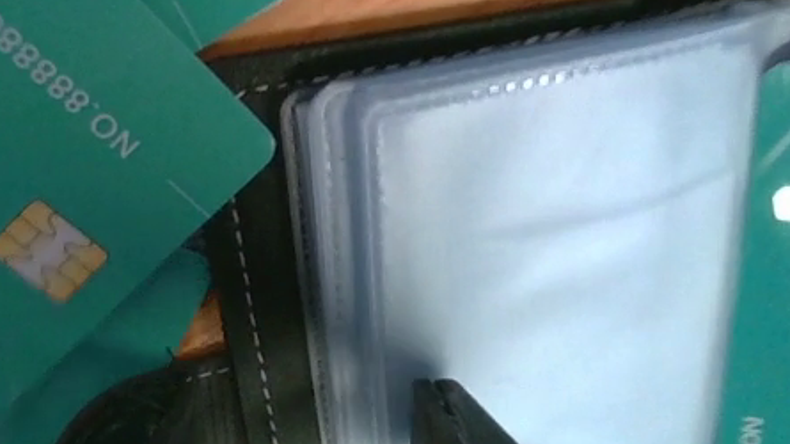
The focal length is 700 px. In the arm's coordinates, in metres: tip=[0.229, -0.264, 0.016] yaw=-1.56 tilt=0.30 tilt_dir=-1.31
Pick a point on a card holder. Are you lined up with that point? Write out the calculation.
Card holder: pixel (348, 109)
Where the gripper would land: (300, 402)
Offset right in the picture ≈ 0.003 m
Offset up in the picture ≈ 0.044 m
Picture right, in the arm's axes = (cos(yaw), sin(yaw)) = (cos(-1.56), sin(-1.56)) = (0.011, -1.000)
Picture up, in the arm's axes = (-sin(yaw), cos(yaw)) = (1.000, 0.011)
Move = offset right * picture right + offset up * picture up = 0.003 * (0.011, -1.000) + 0.044 * (1.000, 0.011) = (0.044, -0.003) m
Target = tip + move = (0.229, -0.264) + (0.044, -0.003) = (0.273, -0.267) m
Length of the move = sqrt(0.044^2 + (-0.003)^2) = 0.044 m
Lined up (within 0.02 m)? 0.044 >= 0.02, so no
